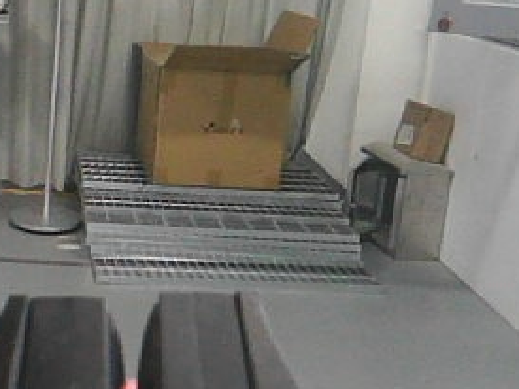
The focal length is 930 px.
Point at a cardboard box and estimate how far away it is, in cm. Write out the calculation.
Pixel: (423, 133)
Edge pixels: (400, 125), (449, 141)
Apparent size = √((449 - 400)² + (141 - 125)²) = 52 px
True size ≈ 18.8 cm
Depth = focal length · true size / apparent size = 930 · 18.8 / 52 = 336.2 cm
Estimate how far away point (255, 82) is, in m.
3.325
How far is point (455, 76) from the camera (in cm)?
345.8
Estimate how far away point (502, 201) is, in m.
3.044
